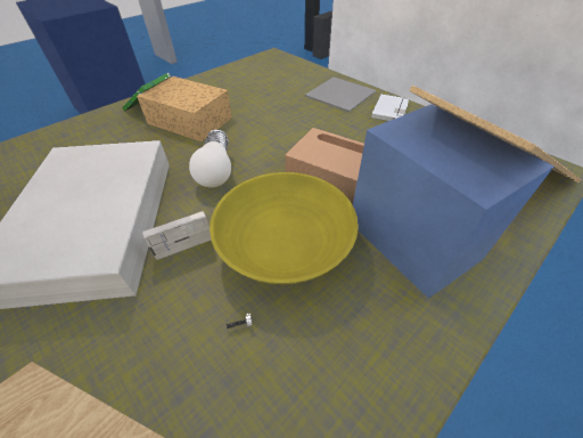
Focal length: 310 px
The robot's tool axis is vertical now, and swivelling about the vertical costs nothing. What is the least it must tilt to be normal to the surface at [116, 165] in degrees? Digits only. 0
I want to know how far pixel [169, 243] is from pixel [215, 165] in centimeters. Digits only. 9.1
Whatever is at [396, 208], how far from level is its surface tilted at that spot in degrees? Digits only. 90
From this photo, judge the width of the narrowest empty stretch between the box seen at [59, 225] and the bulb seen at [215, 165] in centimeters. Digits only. 3.3
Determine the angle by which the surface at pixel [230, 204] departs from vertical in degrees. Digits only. 30
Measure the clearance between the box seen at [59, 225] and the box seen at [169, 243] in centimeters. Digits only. 0.8
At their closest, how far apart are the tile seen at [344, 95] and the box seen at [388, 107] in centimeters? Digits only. 1.6
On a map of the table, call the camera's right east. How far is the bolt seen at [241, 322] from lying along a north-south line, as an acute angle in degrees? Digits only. 75
